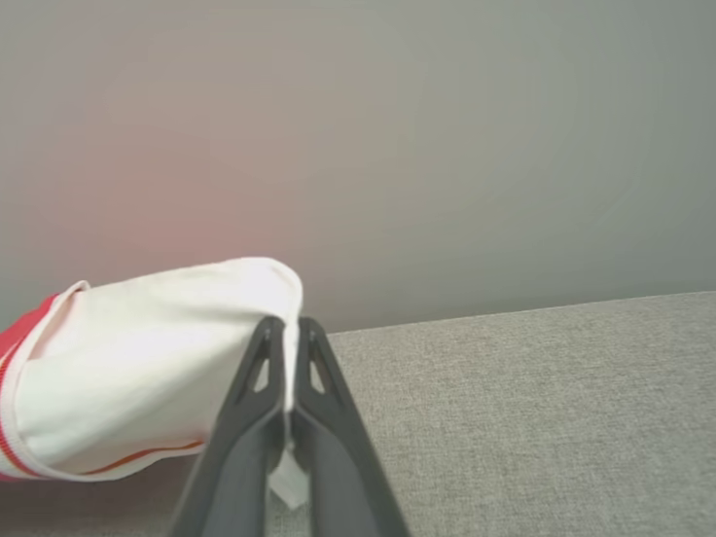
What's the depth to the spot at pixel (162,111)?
Approximately 30.5 centimeters.
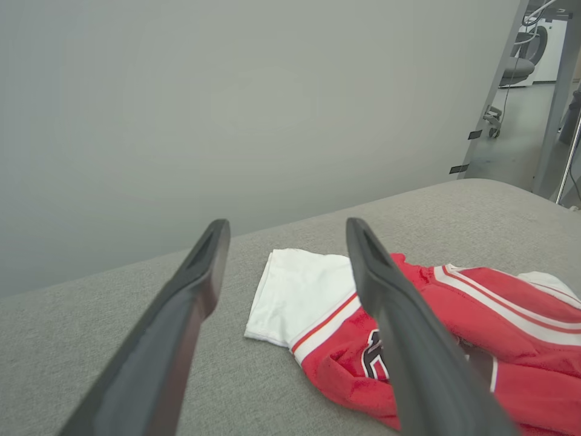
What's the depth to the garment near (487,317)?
Approximately 23.0 centimeters.
